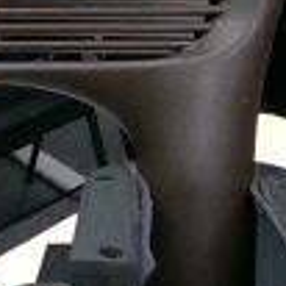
Check if the dark brown slotted plastic spatula at <195, 201> is closer to camera than point <82, 151>. Format: JSON
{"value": true}
Does the camera see point <12, 226> at a greater distance than point <181, 26>? Format: JSON
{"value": true}
What's the depth of point <42, 4> in this frame? Measure in cm. Format: JSON
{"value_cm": 10.0}
nearer the camera? point <273, 143> or point <284, 181>
Format: JSON
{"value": "point <284, 181>"}
Tell me the distance from the camera to point <137, 67>. Measure in cm. Format: JSON
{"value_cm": 9.6}
How far do you reckon point <284, 181> is from the dark brown slotted plastic spatula at <195, 201>? Measure in cm. Format: JSON
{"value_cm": 1.6}
Determine the distance from point <42, 4> to point <137, 67>. Measure in cm. Format: JSON
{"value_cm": 1.9}
